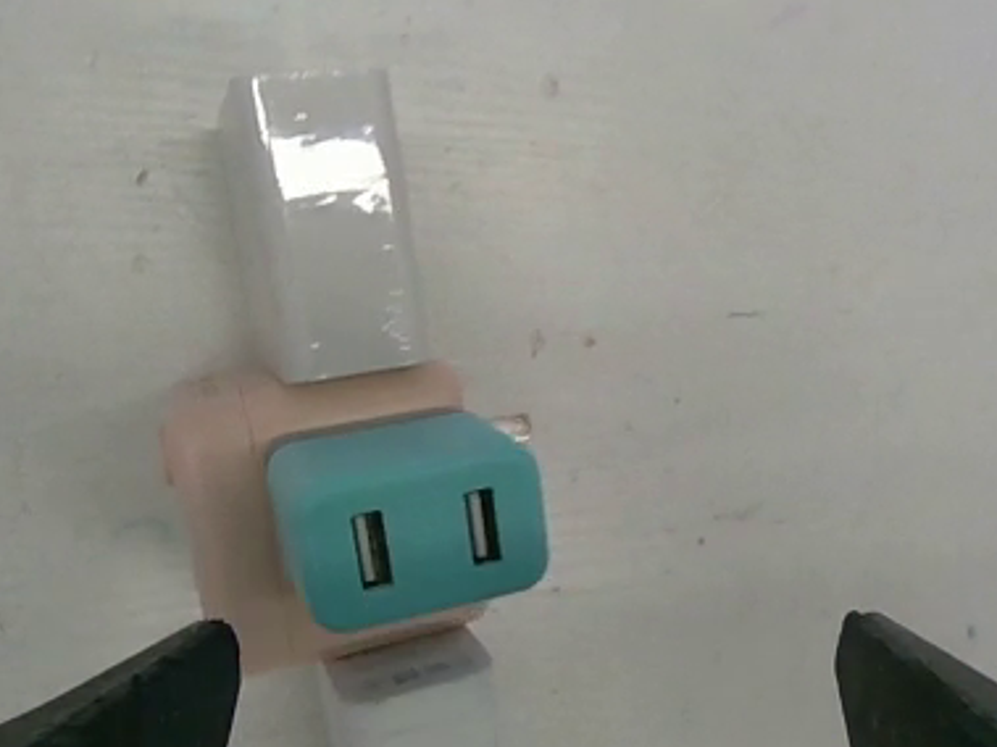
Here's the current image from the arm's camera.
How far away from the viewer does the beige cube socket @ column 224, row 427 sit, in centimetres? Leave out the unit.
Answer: 18.9
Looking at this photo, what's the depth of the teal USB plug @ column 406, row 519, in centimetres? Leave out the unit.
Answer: 15.8
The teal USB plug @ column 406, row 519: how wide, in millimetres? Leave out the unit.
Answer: 41
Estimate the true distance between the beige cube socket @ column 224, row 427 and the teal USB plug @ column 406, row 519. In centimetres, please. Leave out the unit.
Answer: 5.2
